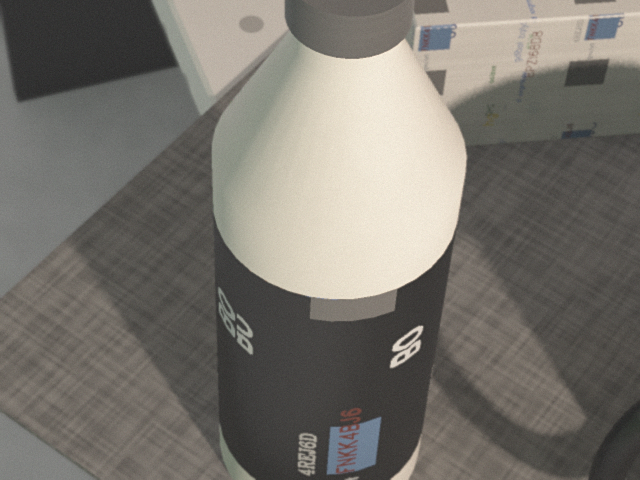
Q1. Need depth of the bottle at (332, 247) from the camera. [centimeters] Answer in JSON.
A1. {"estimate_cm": 37.3}

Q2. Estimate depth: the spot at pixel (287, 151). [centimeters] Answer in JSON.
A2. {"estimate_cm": 36.6}

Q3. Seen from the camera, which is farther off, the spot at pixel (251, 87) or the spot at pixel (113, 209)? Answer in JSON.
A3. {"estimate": "spot at pixel (113, 209)"}

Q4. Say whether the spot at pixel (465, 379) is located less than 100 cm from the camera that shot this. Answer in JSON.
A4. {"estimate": true}

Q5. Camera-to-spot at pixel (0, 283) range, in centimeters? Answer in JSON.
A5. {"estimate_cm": 129.0}

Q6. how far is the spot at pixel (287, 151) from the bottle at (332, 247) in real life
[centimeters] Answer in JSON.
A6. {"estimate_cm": 2.6}

